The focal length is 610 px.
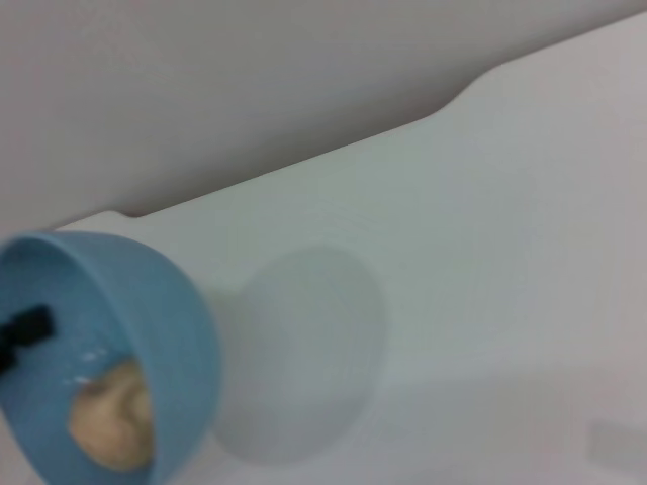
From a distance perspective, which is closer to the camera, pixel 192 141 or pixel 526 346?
pixel 526 346

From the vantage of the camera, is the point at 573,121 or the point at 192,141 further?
the point at 192,141

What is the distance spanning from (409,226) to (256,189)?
0.166 m

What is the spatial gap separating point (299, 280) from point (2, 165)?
32.4 centimetres

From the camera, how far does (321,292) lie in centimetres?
45.3

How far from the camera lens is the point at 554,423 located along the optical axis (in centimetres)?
33.2

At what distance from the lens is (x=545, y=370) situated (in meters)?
0.347

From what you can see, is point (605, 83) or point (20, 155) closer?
point (605, 83)

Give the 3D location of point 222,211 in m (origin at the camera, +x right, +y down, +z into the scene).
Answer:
(-0.097, -0.029, 0.554)

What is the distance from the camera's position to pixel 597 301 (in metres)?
0.350

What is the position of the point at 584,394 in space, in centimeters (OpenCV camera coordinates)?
(13.6, 8.1, 33.1)

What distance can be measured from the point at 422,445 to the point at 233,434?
0.142 m

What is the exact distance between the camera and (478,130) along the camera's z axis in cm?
45.1

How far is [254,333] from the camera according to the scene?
467mm

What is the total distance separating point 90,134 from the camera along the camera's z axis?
54.7 centimetres

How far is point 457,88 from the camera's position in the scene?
20.10 inches

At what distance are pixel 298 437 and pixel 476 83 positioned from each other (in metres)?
0.293

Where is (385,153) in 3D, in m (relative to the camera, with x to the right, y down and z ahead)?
(0.044, -0.073, 0.488)

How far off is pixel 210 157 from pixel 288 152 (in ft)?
0.244

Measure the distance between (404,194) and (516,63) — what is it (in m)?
0.130

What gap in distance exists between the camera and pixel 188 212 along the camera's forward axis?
1.894 ft
